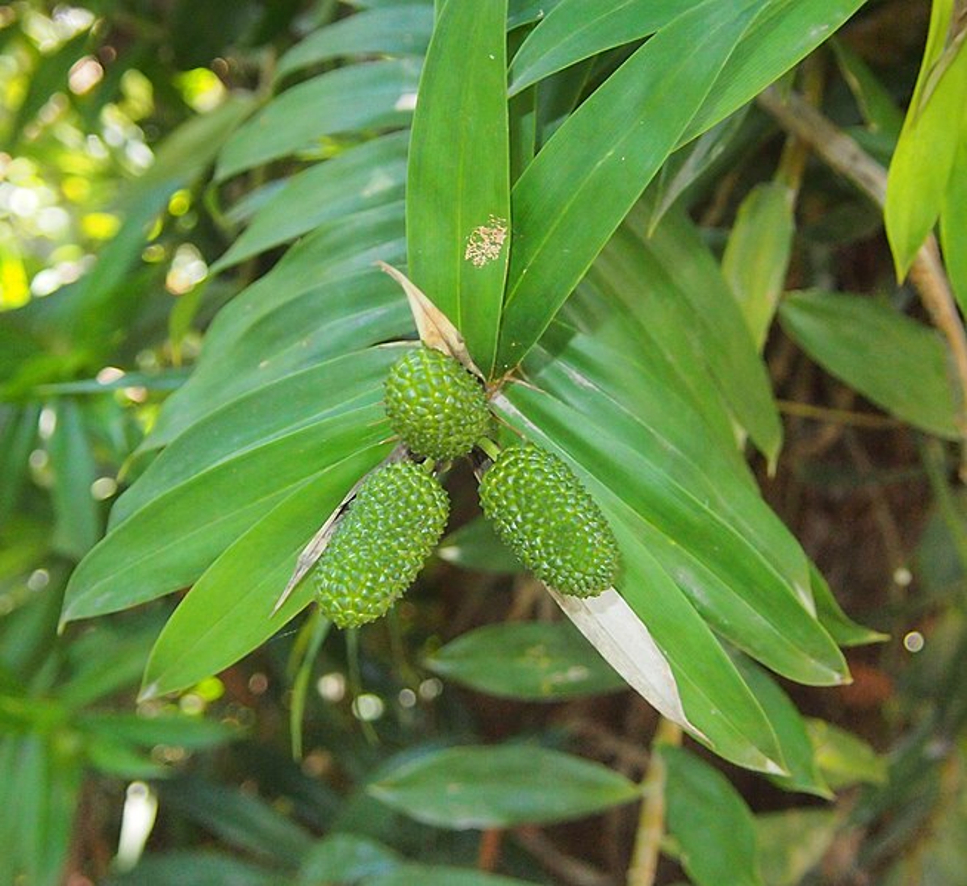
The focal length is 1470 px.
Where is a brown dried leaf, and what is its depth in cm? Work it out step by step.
Location: (327, 531)
Edge pixels: (272, 614), (399, 444)
Size in the image = √((399 − 272)² + (614 − 444)²) = 212 px
True size ≈ 4.2 cm
Depth = focal length × true size / size in the image = 1470 × 4.2 / 212 = 29.1 cm
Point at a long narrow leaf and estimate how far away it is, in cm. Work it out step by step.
Location: (247, 584)
Edge pixels: (150, 697), (377, 445)
Size in the image = √((377 − 150)² + (697 − 445)²) = 339 px
True size ≈ 6.8 cm
Depth = focal length × true size / size in the image = 1470 × 6.8 / 339 = 29.5 cm
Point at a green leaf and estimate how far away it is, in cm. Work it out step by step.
Location: (657, 595)
Edge pixels: (521, 391), (763, 769)
Size in the image = √((763 − 521)² + (769 − 391)²) = 449 px
True size ≈ 9.1 cm
Depth = focal length × true size / size in the image = 1470 × 9.1 / 449 = 29.8 cm
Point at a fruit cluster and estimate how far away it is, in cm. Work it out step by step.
Location: (422, 502)
Edge pixels: (351, 505), (590, 496)
Size in the image = √((590 − 351)² + (505 − 496)²) = 239 px
True size ≈ 4.4 cm
Depth = focal length × true size / size in the image = 1470 × 4.4 / 239 = 27.1 cm
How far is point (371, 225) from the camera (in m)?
0.355
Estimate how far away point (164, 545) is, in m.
0.306
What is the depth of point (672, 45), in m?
0.284
